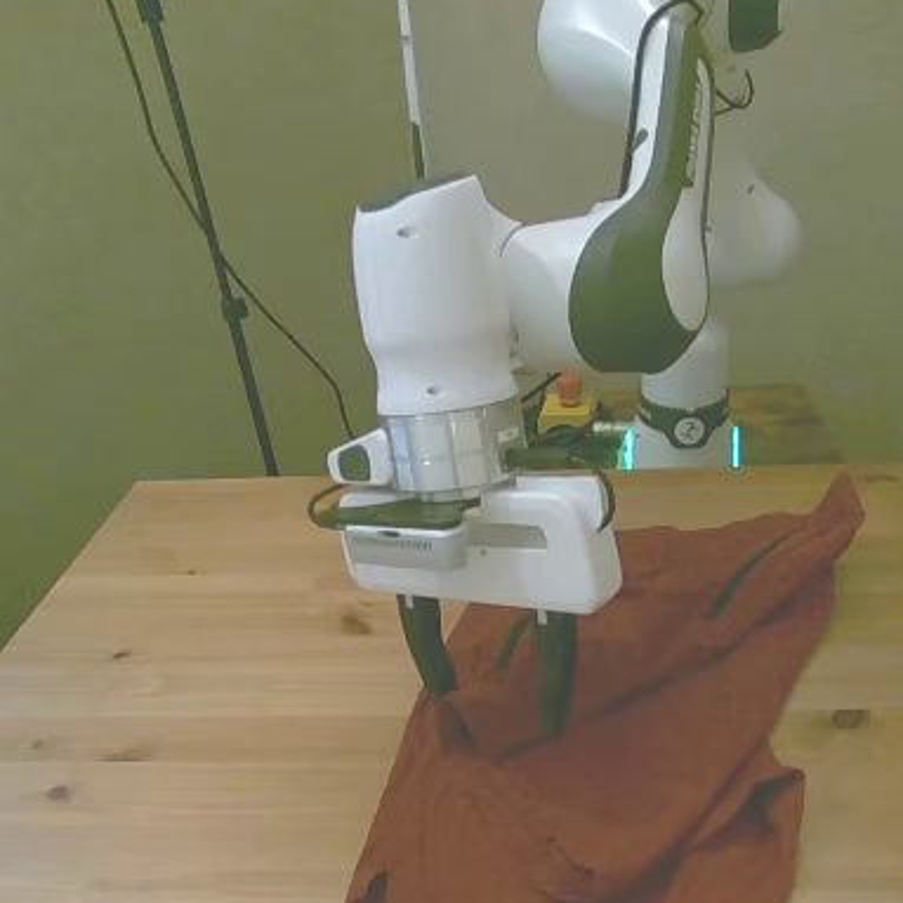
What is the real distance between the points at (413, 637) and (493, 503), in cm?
13.9
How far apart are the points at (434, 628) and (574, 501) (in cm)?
16.4
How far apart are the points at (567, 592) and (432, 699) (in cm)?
16.1
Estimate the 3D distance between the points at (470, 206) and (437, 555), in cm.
21.2
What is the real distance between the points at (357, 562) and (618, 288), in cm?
25.8
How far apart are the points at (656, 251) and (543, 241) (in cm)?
7.7
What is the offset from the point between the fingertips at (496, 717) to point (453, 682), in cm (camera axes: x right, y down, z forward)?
-3.1, -2.1, 2.3
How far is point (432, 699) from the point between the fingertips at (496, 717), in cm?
4.9
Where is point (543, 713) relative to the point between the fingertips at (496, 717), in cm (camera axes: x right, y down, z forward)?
3.2, -1.1, -4.1
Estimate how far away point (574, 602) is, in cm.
54.4
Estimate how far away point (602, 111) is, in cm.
67.1
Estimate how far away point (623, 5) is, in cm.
61.9
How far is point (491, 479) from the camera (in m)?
0.550
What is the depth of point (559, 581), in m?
0.545
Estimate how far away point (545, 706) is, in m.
0.593
